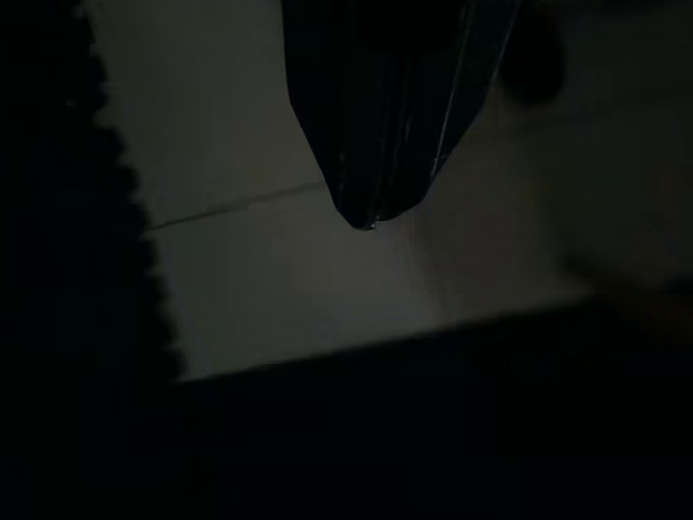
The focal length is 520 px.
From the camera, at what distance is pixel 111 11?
2.552 feet

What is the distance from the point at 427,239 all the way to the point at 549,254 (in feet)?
0.56

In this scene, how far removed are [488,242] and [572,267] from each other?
0.12 m

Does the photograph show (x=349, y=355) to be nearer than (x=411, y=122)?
No

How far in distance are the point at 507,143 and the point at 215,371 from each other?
564 millimetres

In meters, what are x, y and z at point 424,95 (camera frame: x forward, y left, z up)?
(0.074, -0.011, 0.023)

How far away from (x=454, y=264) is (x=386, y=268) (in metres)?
0.10

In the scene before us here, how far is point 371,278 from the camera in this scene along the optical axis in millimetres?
755

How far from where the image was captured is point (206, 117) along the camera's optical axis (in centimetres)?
77.0

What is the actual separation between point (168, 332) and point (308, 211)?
12.24 inches

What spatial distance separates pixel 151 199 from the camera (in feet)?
2.63

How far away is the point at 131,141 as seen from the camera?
795mm

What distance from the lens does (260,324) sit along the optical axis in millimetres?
796

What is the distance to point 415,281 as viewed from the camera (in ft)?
2.44

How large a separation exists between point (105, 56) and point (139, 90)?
77 millimetres

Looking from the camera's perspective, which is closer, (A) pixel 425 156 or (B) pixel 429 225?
(A) pixel 425 156

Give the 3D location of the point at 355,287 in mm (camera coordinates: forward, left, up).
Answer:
(761, -14, -42)

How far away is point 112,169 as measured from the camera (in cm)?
78.1

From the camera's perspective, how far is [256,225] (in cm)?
77.6

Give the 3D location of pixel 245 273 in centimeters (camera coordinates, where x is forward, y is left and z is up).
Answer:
(78.9, 15.7, -2.1)
